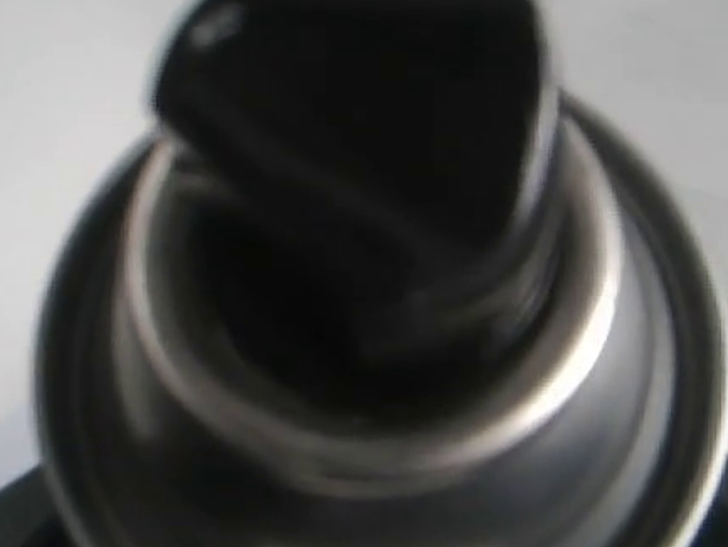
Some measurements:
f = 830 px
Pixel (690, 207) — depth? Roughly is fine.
approximately 19 inches
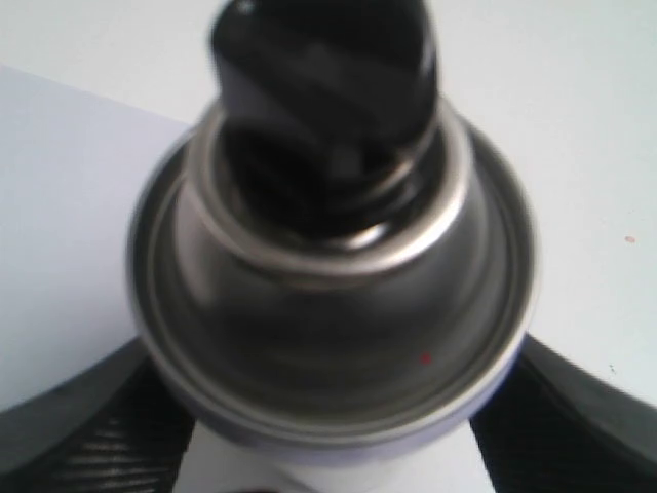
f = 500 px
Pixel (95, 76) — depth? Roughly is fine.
approximately 10 inches
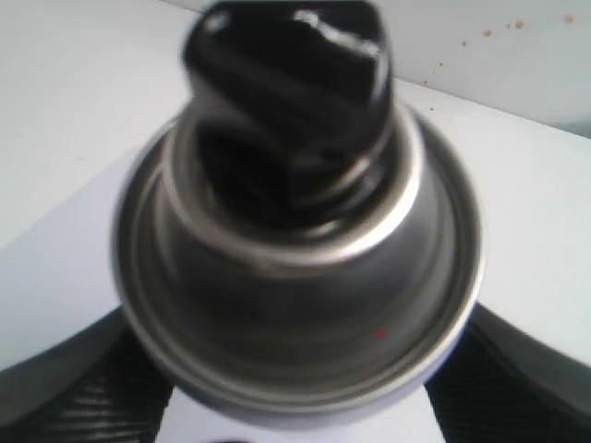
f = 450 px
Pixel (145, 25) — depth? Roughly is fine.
approximately 24 inches
